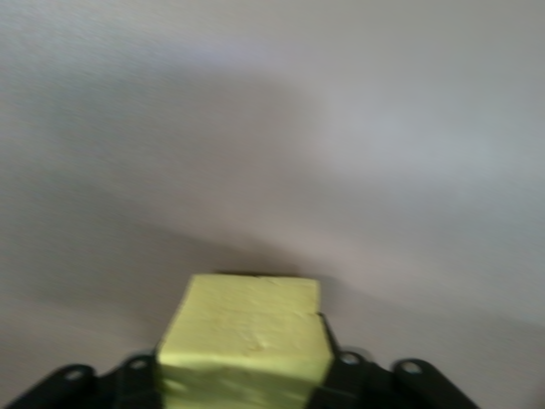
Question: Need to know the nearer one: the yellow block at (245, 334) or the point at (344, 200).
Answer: The yellow block at (245, 334), I think.

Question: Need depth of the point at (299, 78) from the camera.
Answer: Maybe 0.149 m.

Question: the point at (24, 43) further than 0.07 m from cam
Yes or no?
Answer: Yes

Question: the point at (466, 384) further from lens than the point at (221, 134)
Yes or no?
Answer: Yes

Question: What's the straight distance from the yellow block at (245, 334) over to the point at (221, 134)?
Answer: Best guess: 0.089 m.

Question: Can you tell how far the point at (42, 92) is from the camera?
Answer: Around 0.151 m.

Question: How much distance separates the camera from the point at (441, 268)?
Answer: Depth: 0.172 m.

